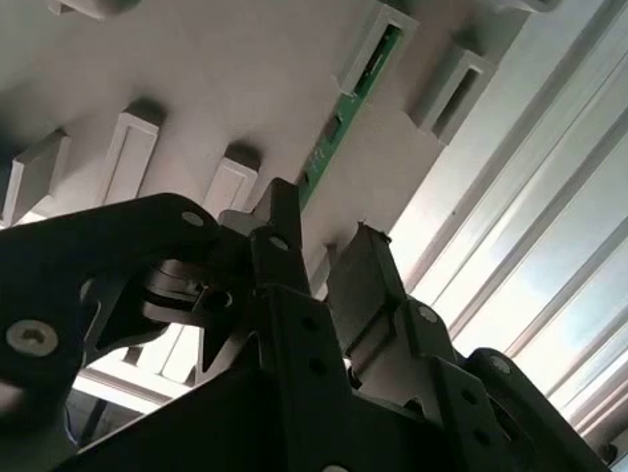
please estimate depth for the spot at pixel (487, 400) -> 96 millimetres.
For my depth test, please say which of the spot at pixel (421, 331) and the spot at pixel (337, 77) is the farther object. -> The spot at pixel (337, 77).
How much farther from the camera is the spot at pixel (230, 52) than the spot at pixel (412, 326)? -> 108 millimetres.
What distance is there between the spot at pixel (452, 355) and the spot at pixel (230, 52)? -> 165 millimetres.
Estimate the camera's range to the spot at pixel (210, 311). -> 112 millimetres.
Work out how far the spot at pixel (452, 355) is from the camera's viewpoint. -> 113 millimetres.
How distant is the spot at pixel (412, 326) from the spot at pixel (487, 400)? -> 25 millimetres.
